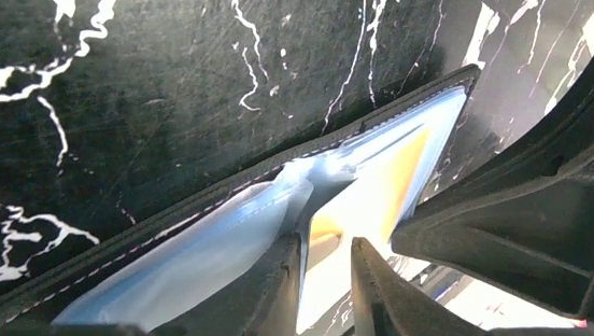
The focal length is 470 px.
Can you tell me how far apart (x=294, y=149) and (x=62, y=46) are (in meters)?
0.064

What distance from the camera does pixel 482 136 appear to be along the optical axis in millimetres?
231

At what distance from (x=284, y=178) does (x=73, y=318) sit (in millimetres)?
58

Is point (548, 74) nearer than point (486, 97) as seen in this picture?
No

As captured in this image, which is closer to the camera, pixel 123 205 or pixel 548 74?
pixel 123 205

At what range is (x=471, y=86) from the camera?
178 mm

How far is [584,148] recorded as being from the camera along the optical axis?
0.452 ft

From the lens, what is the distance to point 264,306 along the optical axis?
8.6cm

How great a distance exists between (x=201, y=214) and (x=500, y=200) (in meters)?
0.112

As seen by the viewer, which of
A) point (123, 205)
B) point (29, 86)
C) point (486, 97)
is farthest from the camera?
point (486, 97)

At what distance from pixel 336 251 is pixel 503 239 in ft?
0.213

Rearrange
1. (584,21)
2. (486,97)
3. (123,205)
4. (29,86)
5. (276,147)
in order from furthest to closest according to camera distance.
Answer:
(584,21) > (486,97) > (276,147) > (123,205) > (29,86)

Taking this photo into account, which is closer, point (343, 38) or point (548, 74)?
point (343, 38)

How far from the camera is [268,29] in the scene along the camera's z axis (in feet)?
0.314

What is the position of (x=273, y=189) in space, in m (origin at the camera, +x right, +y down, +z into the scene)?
(-0.006, 0.006, 0.124)

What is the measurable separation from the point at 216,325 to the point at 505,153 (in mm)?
142

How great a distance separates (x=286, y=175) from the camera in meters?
0.125

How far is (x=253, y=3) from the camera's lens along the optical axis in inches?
3.53

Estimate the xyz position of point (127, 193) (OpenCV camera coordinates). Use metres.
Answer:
(-0.034, 0.005, 0.096)

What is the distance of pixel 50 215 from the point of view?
0.087 meters

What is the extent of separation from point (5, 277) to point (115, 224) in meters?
0.021

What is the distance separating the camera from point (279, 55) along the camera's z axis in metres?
0.102

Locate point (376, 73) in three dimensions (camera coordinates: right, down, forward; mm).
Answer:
(23, -27, 131)
